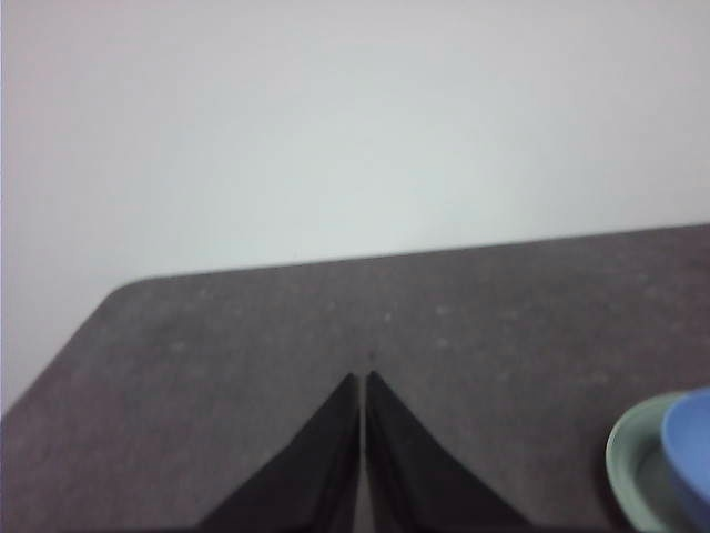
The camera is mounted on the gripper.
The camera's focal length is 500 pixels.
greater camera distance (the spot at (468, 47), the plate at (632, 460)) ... the spot at (468, 47)
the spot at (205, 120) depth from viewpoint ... 66.1 cm
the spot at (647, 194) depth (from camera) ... 77.9 cm
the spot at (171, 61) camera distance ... 63.3 cm
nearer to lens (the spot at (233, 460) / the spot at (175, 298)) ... the spot at (233, 460)
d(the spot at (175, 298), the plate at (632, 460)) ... 55.1 cm
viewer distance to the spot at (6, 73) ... 61.7 cm
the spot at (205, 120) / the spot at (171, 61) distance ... 7.8 cm
